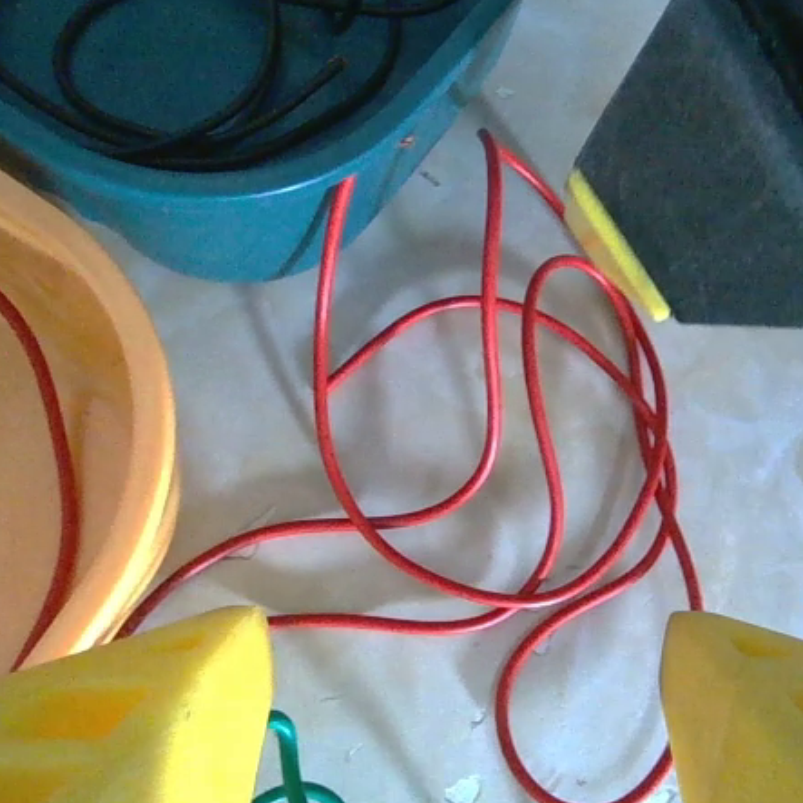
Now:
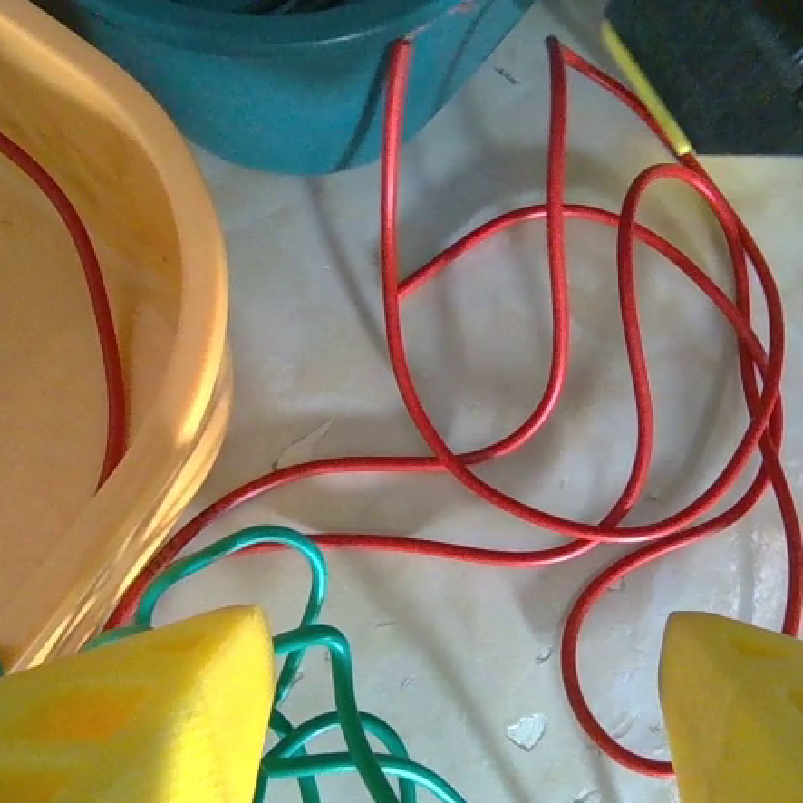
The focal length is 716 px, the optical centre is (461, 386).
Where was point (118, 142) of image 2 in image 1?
[68, 280]
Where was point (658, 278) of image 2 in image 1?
[573, 363]
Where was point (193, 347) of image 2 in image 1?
[139, 471]
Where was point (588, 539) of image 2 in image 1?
[510, 607]
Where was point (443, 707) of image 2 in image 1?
[383, 775]
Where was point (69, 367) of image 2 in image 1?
[21, 468]
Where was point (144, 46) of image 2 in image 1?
[91, 193]
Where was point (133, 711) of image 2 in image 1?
on the gripper
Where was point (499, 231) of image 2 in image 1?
[422, 321]
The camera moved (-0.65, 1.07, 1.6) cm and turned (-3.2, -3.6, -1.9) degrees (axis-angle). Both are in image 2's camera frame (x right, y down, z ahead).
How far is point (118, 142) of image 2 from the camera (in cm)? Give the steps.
Same point in image 1: (68, 280)
Lens distortion: small
Without the rotation = (68, 280) rotated by (3.2, 3.6, 1.9) degrees = (125, 231)
Disparity in y = 231 - 142 = 89 px
Pixels from centre = 231 - 386 = -155 px
Depth = (focal length * move down - pixels from centre * move ahead) / disparity = (716 * 1.07 - (-155) * 1.6) / 89 = (766.12 - (-248)) / 89 = 1014.12 / 89 = 11.4 cm
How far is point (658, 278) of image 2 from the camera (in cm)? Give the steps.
Same point in image 1: (573, 363)
Lens distortion: small
Without the rotation = (573, 363) rotated by (3.2, 3.6, 1.9) degrees = (621, 327)
Disparity in y = 327 - 278 = 49 px
Pixels from centre = 327 - 386 = -59 px
Depth = (focal length * move down - pixels from centre * move ahead) / disparity = (716 * 1.07 - (-59) * 1.6) / 49 = (766.12 - (-94.4)) / 49 = 860.52 / 49 = 17.6 cm
